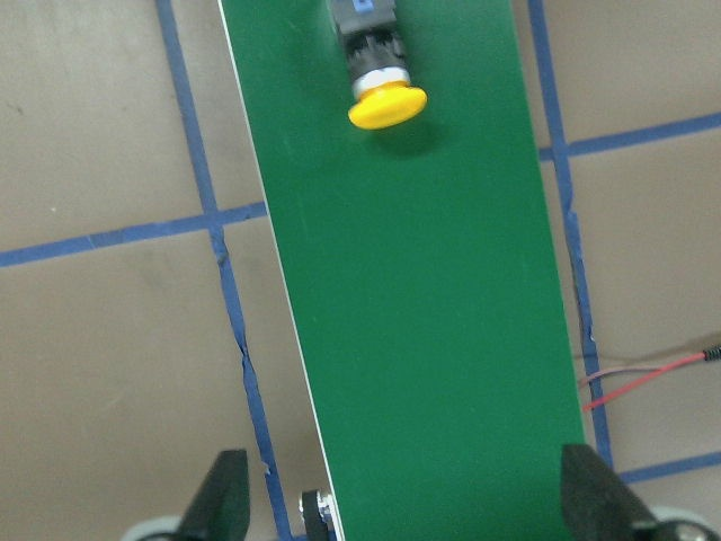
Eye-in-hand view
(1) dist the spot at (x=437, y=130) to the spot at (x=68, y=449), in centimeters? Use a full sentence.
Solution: Measured point to point, the spot at (x=437, y=130) and the spot at (x=68, y=449) are 33.5 cm apart.
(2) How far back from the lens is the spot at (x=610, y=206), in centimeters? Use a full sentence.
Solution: The estimated depth of the spot at (x=610, y=206) from the camera is 35.6 cm.
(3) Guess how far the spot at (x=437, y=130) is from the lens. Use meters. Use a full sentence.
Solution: Seen from the camera, the spot at (x=437, y=130) lies at a depth of 0.280 m.
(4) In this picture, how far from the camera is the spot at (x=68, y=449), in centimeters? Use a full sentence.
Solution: From where the picture was taken, the spot at (x=68, y=449) is about 36.9 cm away.
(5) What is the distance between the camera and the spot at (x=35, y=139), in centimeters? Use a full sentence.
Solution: The camera is separated from the spot at (x=35, y=139) by 34.5 cm.
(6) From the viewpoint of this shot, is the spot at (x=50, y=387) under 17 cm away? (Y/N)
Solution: N
